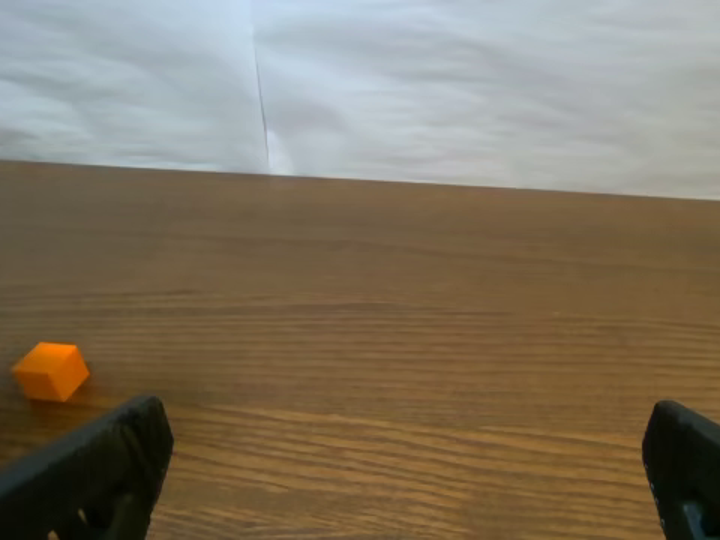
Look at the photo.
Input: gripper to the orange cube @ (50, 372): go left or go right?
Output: Left, judging by the image.
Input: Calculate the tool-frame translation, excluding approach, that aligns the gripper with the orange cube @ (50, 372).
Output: Move 229 millimeters to the left and 127 millimeters down.
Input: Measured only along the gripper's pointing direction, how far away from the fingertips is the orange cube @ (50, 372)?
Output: 165 millimeters from the fingertips.
